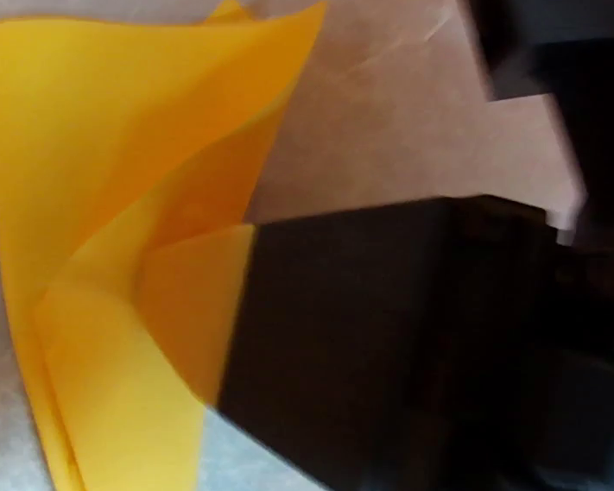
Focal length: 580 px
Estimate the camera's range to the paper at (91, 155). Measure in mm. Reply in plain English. From where the picture was taken, the paper at (91, 155) is about 127 mm away.
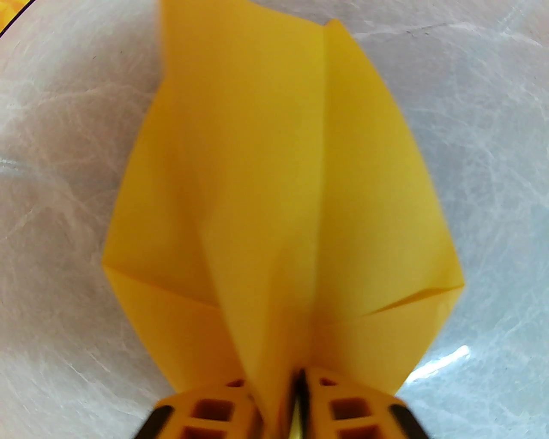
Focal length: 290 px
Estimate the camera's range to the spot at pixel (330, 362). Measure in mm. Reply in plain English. From where the picture was taken, the spot at pixel (330, 362) is about 90 mm away.
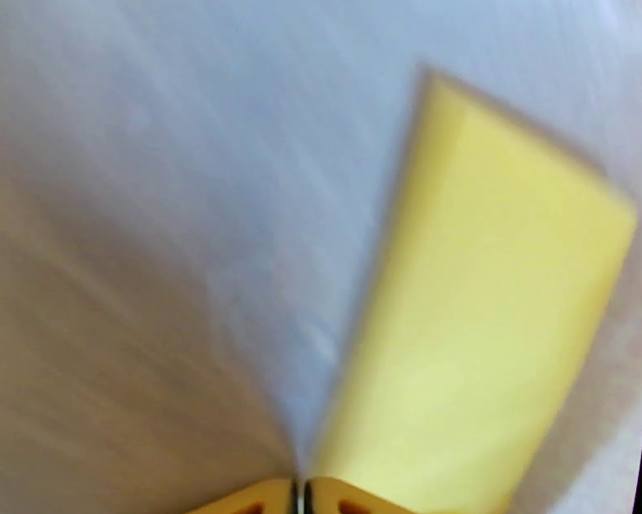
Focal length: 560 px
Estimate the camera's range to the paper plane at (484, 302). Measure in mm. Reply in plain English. From where the picture was taken, the paper plane at (484, 302) is about 115 mm away.
